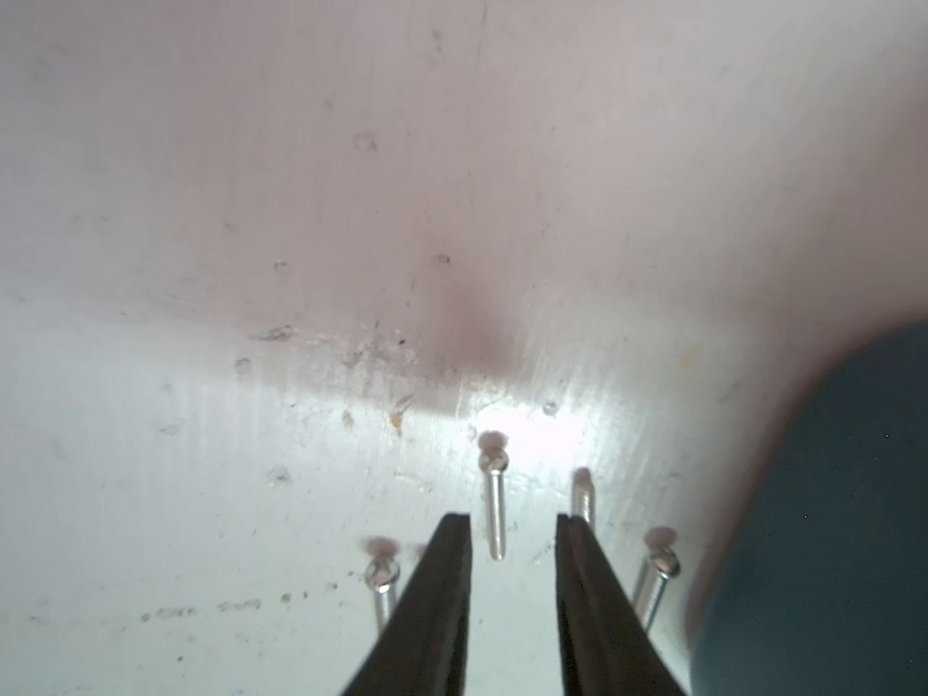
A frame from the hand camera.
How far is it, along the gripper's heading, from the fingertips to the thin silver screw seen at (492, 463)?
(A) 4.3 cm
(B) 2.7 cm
(B)
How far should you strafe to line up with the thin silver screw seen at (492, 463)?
left by 0.5 cm
